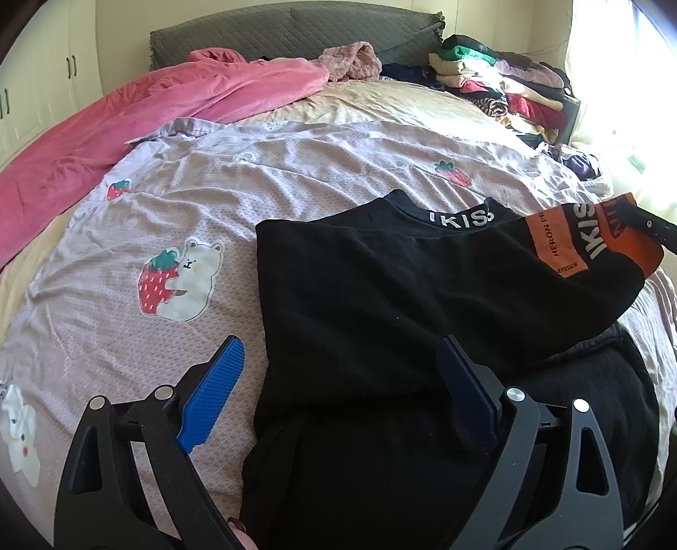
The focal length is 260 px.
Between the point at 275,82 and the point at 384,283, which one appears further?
the point at 275,82

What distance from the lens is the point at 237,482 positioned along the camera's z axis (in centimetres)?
10.6

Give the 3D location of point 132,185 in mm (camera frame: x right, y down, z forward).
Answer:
(-371, -158, 347)

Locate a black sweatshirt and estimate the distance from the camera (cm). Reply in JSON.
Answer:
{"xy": [382, 297], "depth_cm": 17.4}

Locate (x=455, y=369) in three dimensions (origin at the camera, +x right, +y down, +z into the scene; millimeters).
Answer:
(46, 37, 91)

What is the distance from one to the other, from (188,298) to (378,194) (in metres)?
0.235

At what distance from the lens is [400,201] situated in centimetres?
26.3

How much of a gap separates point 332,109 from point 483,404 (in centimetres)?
78.1

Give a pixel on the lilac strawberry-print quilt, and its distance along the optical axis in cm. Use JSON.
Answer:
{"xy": [189, 220], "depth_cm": 25.0}

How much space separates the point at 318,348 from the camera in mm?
149

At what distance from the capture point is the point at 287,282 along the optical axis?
0.181 meters

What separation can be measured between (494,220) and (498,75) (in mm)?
1609

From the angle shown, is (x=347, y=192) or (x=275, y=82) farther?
(x=275, y=82)

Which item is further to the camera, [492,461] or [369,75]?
[369,75]

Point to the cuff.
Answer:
[613,237]

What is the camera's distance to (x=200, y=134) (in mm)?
498

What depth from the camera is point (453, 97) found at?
3.355ft

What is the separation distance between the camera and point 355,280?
18.3 cm

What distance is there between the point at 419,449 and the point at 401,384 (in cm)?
4.2

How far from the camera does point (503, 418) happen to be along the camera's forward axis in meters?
0.061
